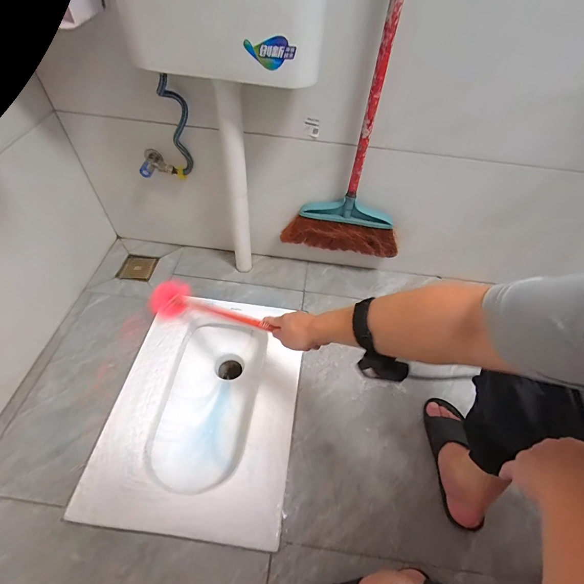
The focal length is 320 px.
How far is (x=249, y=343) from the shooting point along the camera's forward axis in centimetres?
95.2

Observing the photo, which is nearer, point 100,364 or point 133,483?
point 133,483

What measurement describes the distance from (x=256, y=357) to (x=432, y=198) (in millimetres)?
649

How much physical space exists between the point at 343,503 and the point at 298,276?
593mm

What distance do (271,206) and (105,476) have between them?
29.13 inches

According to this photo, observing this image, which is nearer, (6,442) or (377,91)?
(377,91)

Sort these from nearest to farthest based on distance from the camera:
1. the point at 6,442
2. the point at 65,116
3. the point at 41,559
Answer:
1. the point at 41,559
2. the point at 6,442
3. the point at 65,116

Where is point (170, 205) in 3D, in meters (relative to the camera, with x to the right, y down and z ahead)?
(-0.352, -0.249, 0.929)

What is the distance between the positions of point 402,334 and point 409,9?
1.053 metres

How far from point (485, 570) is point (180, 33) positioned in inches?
42.90

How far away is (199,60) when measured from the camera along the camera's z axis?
54.9 centimetres

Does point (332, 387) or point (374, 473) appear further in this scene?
point (332, 387)

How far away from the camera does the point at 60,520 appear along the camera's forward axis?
1.952 feet

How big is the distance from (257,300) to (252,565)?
0.587m

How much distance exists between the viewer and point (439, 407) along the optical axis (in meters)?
0.738

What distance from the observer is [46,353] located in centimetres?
81.5

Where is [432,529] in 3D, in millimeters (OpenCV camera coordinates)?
(272, 460, 623)

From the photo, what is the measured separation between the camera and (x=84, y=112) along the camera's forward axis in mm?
740

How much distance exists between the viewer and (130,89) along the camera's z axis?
68.9 centimetres

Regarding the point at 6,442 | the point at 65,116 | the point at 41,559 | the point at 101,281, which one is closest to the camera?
the point at 41,559

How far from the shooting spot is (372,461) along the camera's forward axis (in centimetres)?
69.1

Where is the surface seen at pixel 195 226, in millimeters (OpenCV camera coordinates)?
(-293, -198, 972)

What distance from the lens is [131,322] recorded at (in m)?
0.827
